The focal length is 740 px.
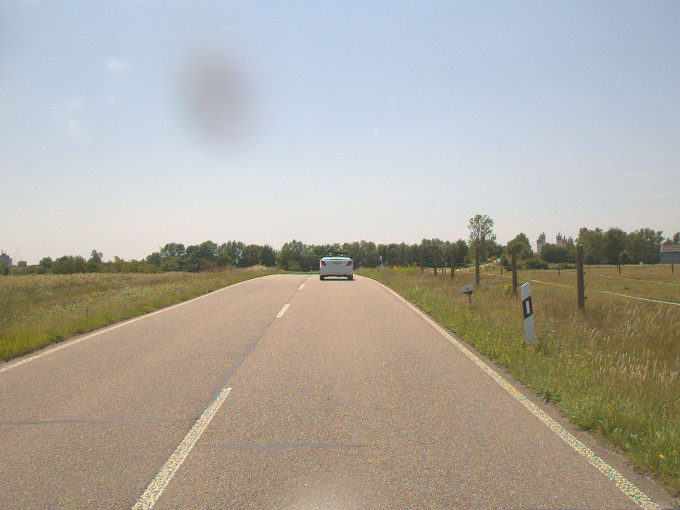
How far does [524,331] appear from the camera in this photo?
10.2m

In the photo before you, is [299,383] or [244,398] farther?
[299,383]

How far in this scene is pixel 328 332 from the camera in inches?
503

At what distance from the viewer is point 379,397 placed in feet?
24.0

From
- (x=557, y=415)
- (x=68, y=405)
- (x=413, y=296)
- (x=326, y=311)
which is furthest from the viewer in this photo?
(x=413, y=296)

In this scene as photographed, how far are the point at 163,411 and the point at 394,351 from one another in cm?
448

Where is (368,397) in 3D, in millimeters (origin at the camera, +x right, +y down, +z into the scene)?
(278, 1352, 7378)

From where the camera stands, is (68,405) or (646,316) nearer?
(68,405)

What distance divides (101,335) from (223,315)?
12.5 feet

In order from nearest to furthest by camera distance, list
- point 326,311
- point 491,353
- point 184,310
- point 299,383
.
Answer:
point 299,383 < point 491,353 < point 326,311 < point 184,310

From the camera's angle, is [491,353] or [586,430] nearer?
[586,430]

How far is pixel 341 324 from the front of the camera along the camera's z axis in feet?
45.8

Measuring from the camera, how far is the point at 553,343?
10091 millimetres

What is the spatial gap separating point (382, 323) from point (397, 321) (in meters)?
0.42

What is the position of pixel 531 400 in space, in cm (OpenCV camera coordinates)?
(189, 138, 732)

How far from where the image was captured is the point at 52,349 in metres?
11.0

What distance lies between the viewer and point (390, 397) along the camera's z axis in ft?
24.2

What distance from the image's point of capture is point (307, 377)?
27.9 feet

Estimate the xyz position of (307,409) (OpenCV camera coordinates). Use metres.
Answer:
(-0.30, 1.34, 6.81)

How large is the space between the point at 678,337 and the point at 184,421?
6.61 metres

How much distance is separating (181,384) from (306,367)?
66.9 inches

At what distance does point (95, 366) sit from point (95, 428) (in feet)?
10.8

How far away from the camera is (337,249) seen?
1512 inches
